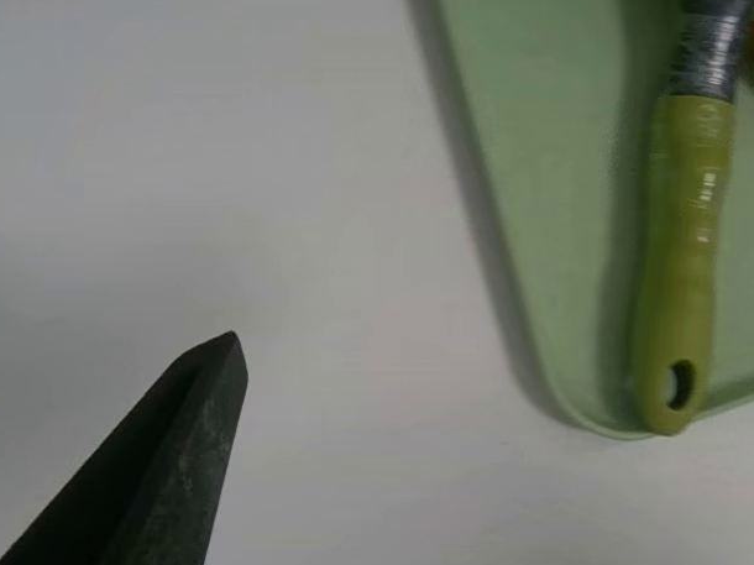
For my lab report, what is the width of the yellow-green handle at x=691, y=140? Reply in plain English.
Edge to edge, the yellow-green handle at x=691, y=140 spans 2.3 cm.

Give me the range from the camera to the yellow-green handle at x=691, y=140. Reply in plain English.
The camera is separated from the yellow-green handle at x=691, y=140 by 26.6 cm.

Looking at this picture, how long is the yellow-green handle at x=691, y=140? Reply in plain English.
Taking its longest dimension, the yellow-green handle at x=691, y=140 measures about 11.4 cm.

